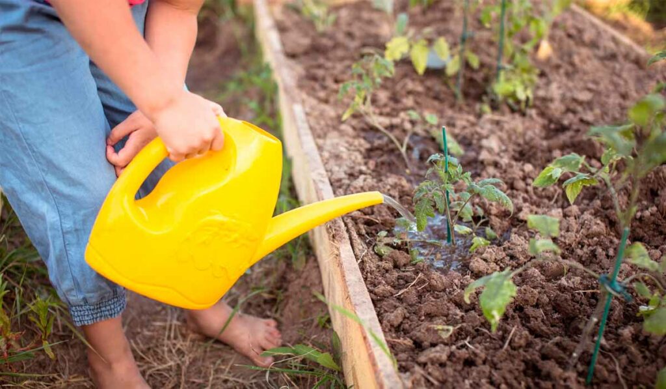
The object referred to as the small plant sprout at x=363, y=96 is roughly twenty-one centimetres long.
The object referred to as the watering can spout is roughly nineteen centimetres long.
The object referred to as the yellow watering can is roughly thirty-eight centimetres long.
The object referred to as the watering can handle at x=147, y=164 is roughly sixteen centimetres long.
Edge to edge, the small plant sprout at x=363, y=96 spans twelve centimetres.
